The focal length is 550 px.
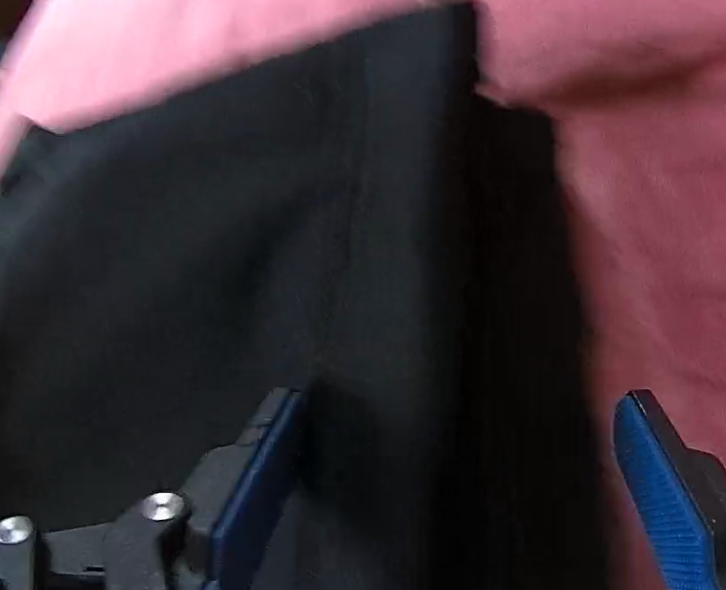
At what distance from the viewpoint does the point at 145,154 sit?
18.5cm

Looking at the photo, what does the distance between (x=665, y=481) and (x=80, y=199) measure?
0.688ft

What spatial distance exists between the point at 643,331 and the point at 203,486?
122 mm

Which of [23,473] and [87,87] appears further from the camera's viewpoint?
[87,87]

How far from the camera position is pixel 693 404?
130mm

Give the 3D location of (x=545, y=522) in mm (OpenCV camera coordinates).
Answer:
(44, 59, 128)

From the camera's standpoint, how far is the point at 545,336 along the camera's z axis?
0.15 meters

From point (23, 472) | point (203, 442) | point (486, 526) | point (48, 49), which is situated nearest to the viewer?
point (486, 526)

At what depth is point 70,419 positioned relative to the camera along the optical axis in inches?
7.02

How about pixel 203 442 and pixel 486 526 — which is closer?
pixel 486 526

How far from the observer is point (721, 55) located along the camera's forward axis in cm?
15.2

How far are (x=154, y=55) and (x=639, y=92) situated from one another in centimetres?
29.0

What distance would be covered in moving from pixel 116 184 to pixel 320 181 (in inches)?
3.52

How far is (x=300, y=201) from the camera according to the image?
0.15 metres

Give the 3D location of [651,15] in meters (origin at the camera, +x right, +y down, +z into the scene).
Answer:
(0.105, -0.105, 0.167)

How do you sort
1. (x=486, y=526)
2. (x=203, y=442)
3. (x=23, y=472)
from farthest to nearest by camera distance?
(x=23, y=472)
(x=203, y=442)
(x=486, y=526)

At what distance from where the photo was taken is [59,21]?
482 millimetres

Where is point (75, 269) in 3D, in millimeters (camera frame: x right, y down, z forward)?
(-110, -7, 189)

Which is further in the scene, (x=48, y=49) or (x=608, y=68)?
(x=48, y=49)

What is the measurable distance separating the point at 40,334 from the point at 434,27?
0.592 ft

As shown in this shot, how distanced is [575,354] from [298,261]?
3.18 inches

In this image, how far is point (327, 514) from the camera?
0.11 meters

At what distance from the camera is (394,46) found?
149mm
